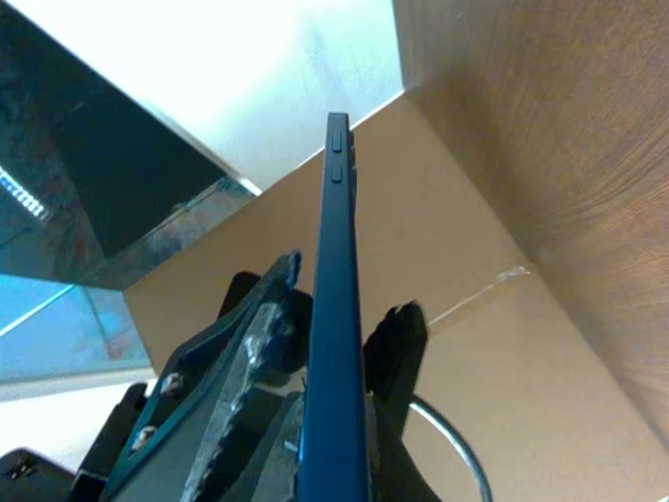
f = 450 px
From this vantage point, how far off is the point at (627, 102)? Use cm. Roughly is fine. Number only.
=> 33
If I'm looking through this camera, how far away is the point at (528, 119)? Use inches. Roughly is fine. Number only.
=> 19
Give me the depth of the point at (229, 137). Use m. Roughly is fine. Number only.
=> 0.76
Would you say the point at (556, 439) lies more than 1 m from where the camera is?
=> no
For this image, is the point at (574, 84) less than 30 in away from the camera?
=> yes
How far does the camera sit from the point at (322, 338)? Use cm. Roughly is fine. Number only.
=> 8
